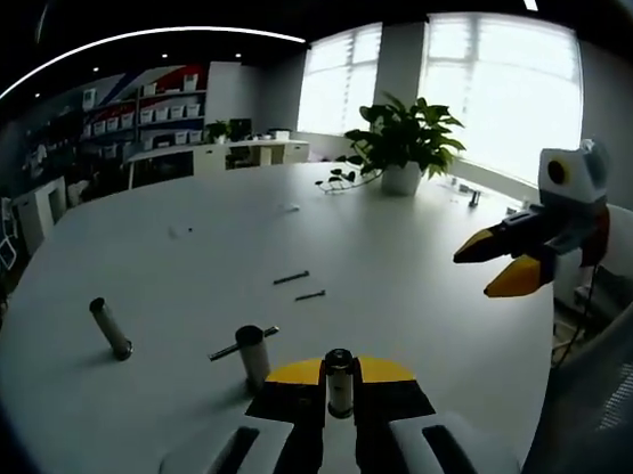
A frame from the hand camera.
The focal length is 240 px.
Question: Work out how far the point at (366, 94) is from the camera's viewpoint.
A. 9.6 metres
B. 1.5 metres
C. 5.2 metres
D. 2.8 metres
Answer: D

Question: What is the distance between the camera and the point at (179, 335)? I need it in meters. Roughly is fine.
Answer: 0.2 metres

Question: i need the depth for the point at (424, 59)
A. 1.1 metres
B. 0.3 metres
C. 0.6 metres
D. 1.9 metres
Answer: D

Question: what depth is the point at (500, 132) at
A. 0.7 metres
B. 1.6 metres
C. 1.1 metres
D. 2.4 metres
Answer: B

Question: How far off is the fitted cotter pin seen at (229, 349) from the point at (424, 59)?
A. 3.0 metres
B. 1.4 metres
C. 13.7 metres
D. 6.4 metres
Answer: A

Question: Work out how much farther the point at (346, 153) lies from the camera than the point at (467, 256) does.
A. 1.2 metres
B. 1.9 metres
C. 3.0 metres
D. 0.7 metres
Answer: C

